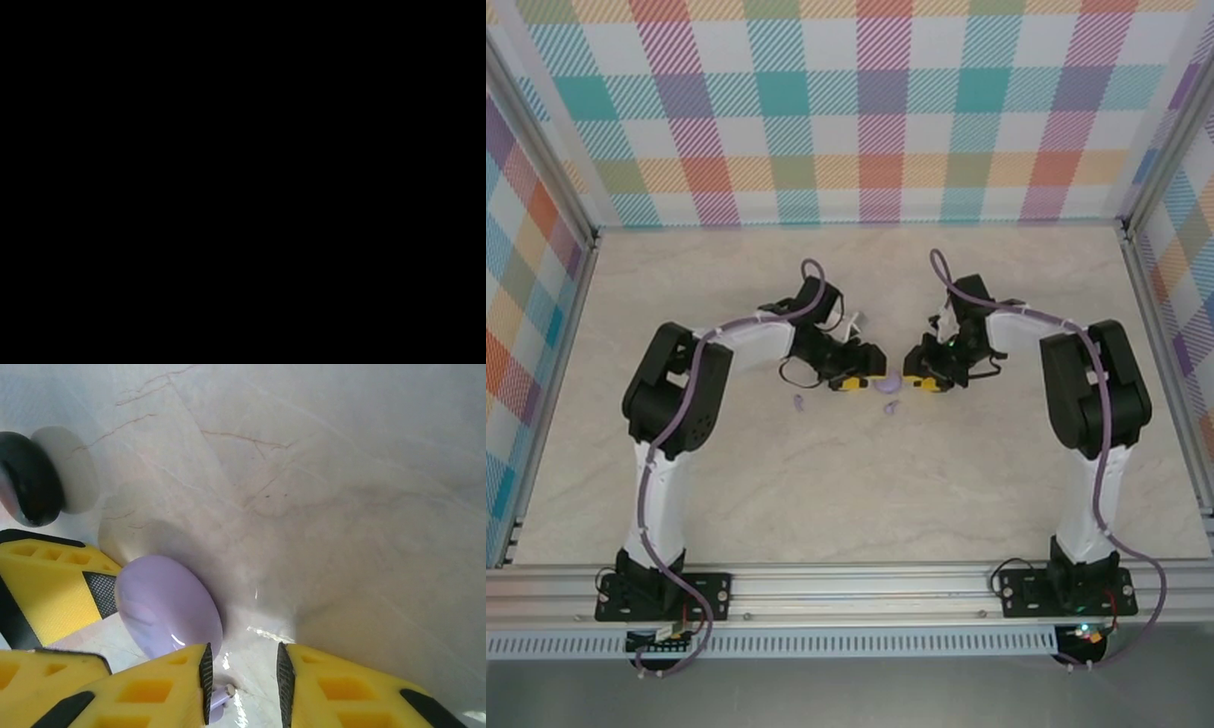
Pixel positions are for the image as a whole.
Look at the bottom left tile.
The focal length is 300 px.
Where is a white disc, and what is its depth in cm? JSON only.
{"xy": [76, 466], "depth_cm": 13.6}
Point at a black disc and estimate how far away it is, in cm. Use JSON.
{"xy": [29, 477], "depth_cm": 14.2}
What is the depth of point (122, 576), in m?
0.11
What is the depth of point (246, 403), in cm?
7.0
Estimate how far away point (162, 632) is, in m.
0.10
